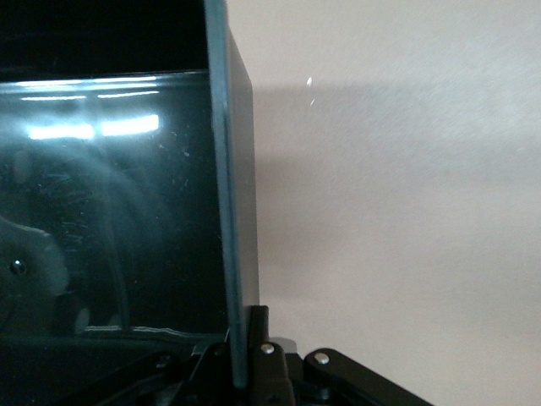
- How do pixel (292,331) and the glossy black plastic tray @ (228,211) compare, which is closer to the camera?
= glossy black plastic tray @ (228,211)
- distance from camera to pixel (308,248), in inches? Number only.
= 9.6
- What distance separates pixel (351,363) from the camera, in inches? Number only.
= 4.2
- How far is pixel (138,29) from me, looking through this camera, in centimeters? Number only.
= 13.6
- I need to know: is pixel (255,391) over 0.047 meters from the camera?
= yes
